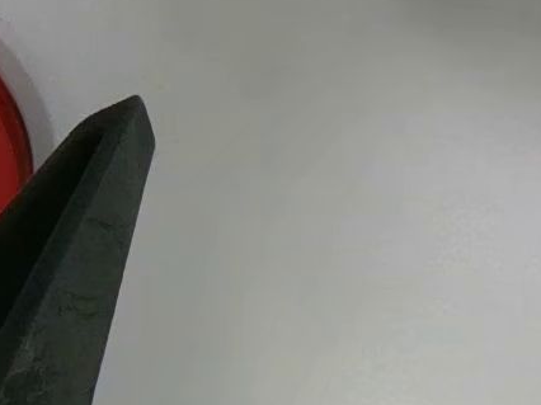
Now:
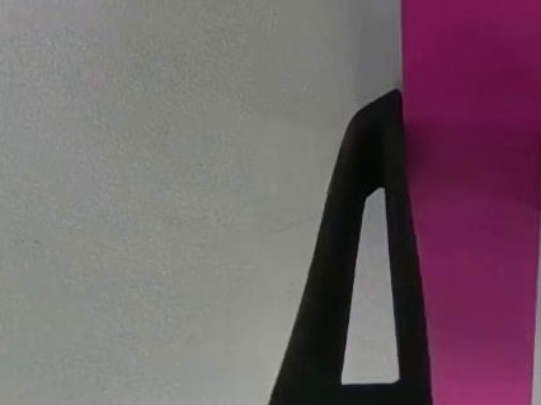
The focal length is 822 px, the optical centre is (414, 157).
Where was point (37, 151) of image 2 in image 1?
[271, 62]
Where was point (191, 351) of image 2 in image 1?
[370, 218]
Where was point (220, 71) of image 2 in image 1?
[408, 0]
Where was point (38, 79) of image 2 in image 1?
[277, 7]
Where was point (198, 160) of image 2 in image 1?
[387, 68]
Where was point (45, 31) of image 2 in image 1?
out of view
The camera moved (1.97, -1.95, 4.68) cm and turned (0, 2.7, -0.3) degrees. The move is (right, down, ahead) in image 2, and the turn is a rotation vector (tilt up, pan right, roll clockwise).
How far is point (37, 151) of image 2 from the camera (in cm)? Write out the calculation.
In image 1: (271, 62)
Lens distortion: small
Without the rotation = (271, 62) rotated by (0, -2.7, 0.3) degrees = (231, 60)
Parallax in x = 231 − 37 = 194 px
Pixels from centre = 231 − 414 = -183 px
Depth = (focal length × move right − pixels from centre × move ahead) ÷ parallax = (822 × 1.97 − (-183) × 4.68) ÷ 194 = (1619.34 − (-856.44)) ÷ 194 = 2475.78 ÷ 194 = 12.8 cm
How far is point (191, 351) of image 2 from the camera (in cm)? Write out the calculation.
In image 1: (370, 218)
Lens distortion: small
Without the rotation = (370, 218) rotated by (0, -2.7, 0.3) degrees = (331, 218)
Parallax in x = 331 − 191 = 140 px
Pixels from centre = 331 − 414 = -83 px
Depth = (focal length × move right − pixels from centre × move ahead) ÷ parallax = (822 × 1.97 − (-83) × 4.68) ÷ 140 = (1619.34 − (-388.44)) ÷ 140 = 2007.78 ÷ 140 = 14.3 cm
